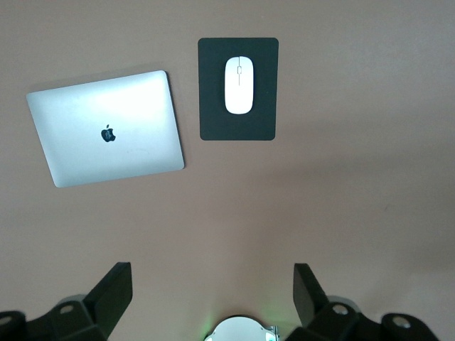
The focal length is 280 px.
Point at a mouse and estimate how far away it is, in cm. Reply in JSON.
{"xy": [239, 72], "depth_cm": 55.6}
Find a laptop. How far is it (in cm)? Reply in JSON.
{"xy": [109, 129], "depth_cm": 59.4}
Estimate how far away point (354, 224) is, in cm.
65.5
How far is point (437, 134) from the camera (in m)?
0.602
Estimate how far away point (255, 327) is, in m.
0.716
